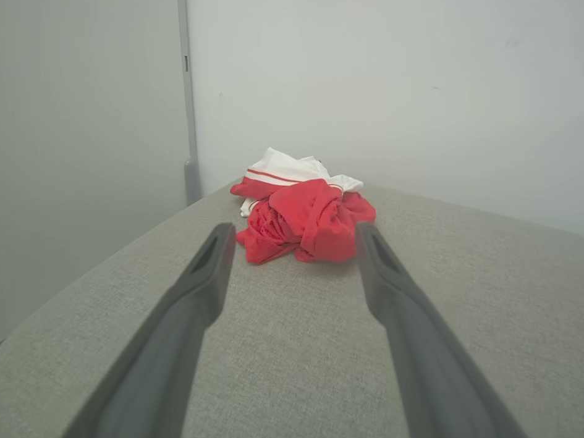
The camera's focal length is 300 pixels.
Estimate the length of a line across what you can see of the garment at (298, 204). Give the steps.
Real span ≈ 16.7 cm
Edges: (241, 206), (369, 203)
Apparent span = sqrt((369 - 241)^2 + (206 - 203)^2) = 128 px
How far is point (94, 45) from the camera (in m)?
0.56
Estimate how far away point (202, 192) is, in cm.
95.9
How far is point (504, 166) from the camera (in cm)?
59.0
